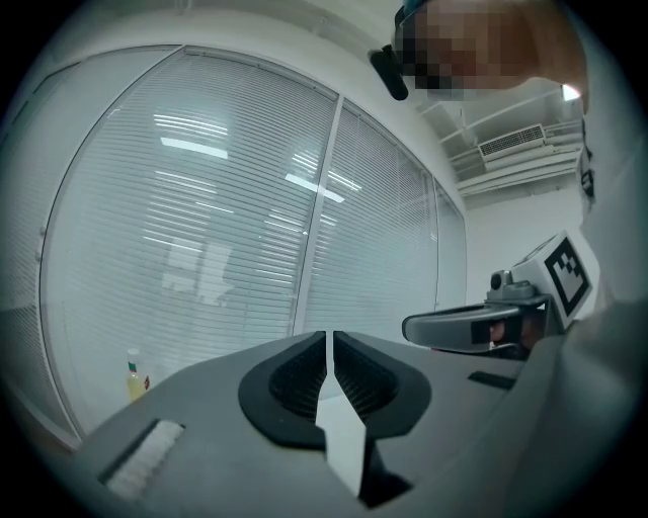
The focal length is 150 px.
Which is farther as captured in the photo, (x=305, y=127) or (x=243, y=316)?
(x=305, y=127)

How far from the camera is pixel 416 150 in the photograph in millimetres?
1114

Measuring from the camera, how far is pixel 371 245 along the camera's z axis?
709 millimetres

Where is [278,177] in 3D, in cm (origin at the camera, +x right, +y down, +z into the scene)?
(-17.1, -29.7, 51.0)

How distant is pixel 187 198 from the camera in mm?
361

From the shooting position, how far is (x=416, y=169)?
3.489ft

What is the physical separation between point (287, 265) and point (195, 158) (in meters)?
0.49

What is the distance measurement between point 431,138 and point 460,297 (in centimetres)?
204.0

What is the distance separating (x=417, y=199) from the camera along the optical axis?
0.99 metres

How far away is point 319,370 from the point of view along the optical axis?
8.7 cm

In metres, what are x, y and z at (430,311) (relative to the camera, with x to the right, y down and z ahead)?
(0.793, 0.400, 0.985)

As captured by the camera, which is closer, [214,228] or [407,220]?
[214,228]

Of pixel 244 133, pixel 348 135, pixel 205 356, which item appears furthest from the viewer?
pixel 348 135

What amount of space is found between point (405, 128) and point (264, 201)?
5.006 feet

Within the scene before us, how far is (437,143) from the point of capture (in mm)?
1560

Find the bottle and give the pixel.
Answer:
[135, 377]

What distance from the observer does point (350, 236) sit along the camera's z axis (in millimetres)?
652

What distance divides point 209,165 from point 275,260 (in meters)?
0.40
